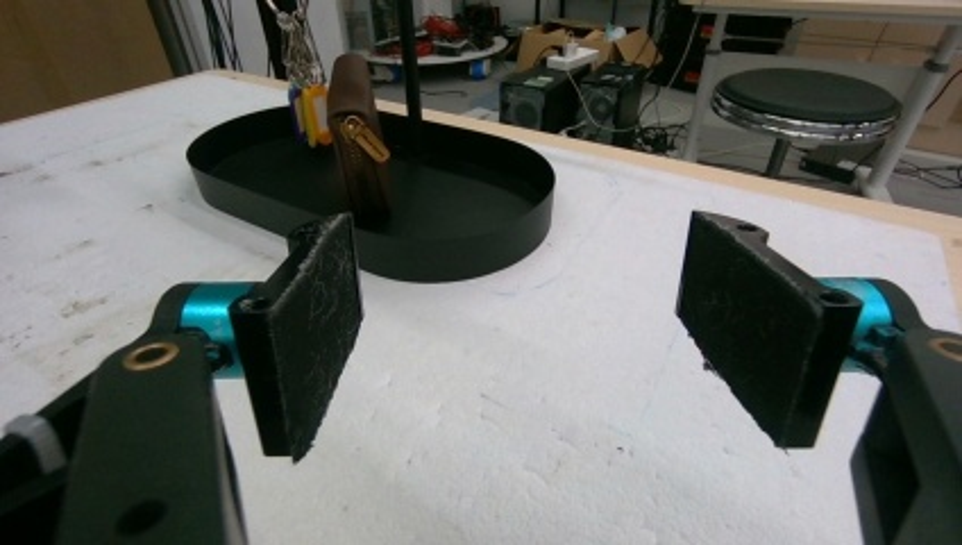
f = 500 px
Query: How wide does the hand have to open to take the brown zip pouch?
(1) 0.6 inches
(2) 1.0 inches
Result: (2) 1.0 inches
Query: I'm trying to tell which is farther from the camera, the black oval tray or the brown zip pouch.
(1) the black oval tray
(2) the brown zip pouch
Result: (1) the black oval tray
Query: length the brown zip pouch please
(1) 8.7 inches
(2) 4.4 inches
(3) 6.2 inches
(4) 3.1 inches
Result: (2) 4.4 inches
